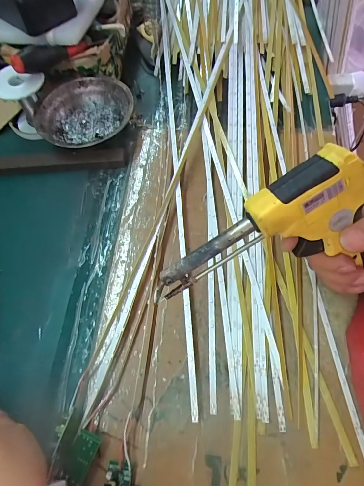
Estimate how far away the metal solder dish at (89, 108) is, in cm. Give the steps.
Endpoints: (34, 112), (132, 112)
True size ≈ 13.4 cm
Size in pixels = 132 - 34 = 98 px
Focal length ≈ 300 px
Depth = focal length · true size / size in pixels = 300 · 13.4 / 98 = 41.0 cm
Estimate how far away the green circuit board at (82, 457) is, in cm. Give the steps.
Endpoints: (93, 432), (68, 485)
True size ≈ 5.0 cm
Size in pixels = √((93 - 68)² + (485 - 432)²) = 59 px
Depth = focal length · true size / size in pixels = 300 · 5.0 / 59 = 25.4 cm
